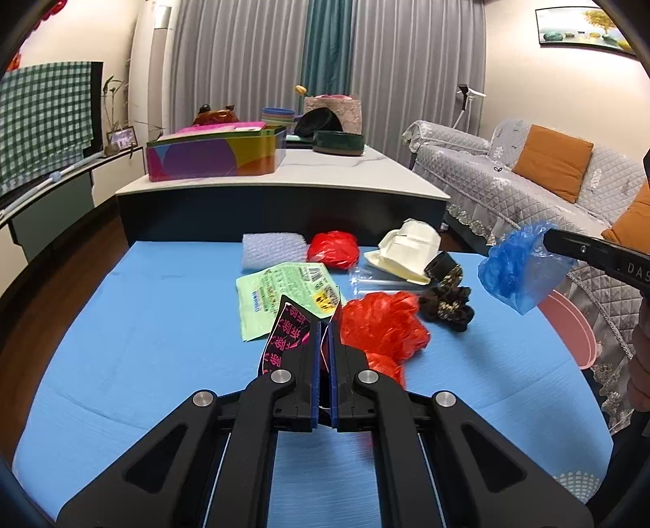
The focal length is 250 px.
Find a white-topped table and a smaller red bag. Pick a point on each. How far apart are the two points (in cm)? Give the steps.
White-topped table: pixel (366, 179), depth ~ 40.1 cm
Smaller red bag: pixel (333, 250), depth ~ 34.4 cm
Gap across the image ~ 13.7 cm
Depth gap = 40.1 - 34.4 = 5.7 cm
Total distance = sqrt(gap across the image**2 + depth gap**2) = sqrt(13.7**2 + 5.7**2) = 14.8 cm
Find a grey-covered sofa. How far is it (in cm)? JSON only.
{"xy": [525, 195], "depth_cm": 65.8}
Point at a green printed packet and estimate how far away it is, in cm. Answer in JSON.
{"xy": [271, 287], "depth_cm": 28.3}
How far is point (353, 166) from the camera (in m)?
0.495
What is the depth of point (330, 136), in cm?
59.3
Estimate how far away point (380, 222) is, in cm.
38.7
